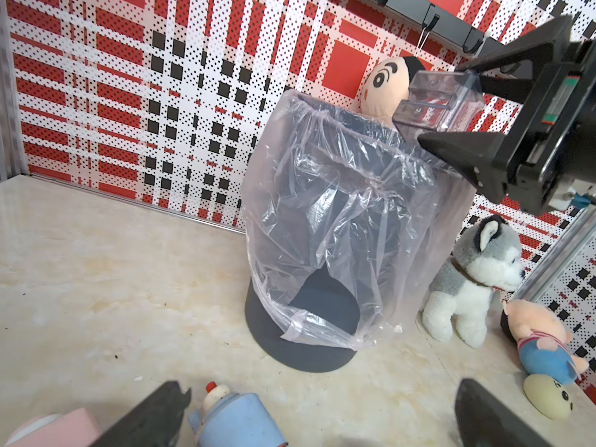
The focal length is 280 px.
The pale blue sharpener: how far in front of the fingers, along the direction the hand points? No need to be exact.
0.06 m.
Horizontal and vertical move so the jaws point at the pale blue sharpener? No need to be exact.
0.06 m to the left, then 0.13 m down.
